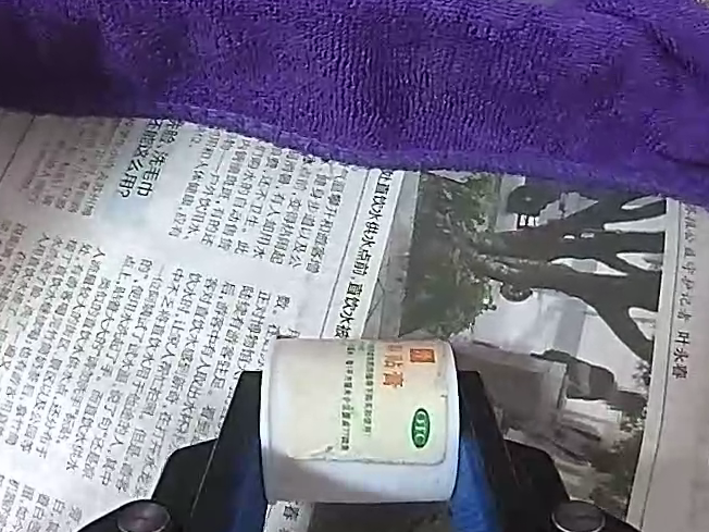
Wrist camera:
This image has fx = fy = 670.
Camera-wise, the white jar near [358, 419] or the purple towel near [238, 49], which is closer?
The white jar
The white jar near [358, 419] — how wide is it in reality?
3.2 cm
How far from the purple towel near [238, 49] is the white jar near [358, 419]?
8.0 cm
